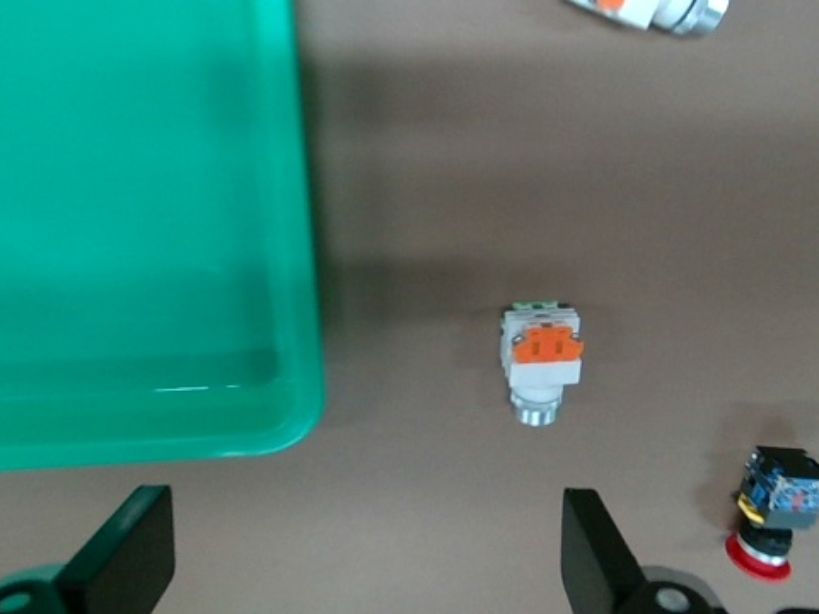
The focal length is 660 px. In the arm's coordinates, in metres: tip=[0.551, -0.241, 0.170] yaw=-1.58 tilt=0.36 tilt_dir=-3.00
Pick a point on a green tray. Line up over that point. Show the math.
Green tray: at (89, 275)
Where the gripper would land: (367, 222)
Offset right in the picture ≈ -0.143 m
Offset up in the picture ≈ -0.023 m
Picture right, in the arm's axes = (cos(yaw), sin(yaw)) = (cos(-1.58), sin(-1.58)) = (-0.009, -1.000)
Picture up, in the arm's axes = (-sin(yaw), cos(yaw)) = (1.000, -0.009)
Move = offset right * picture right + offset up * picture up = -0.143 * (-0.009, -1.000) + (-0.023) * (1.000, -0.009) = (-0.022, 0.143) m
New position = tip + move = (0.551, -0.241) + (-0.022, 0.143) = (0.529, -0.098) m
Length of the move = sqrt((-0.022)^2 + 0.143^2) = 0.145 m
Lined up before moving (within 0.02 m)? 0.145 >= 0.02, so no
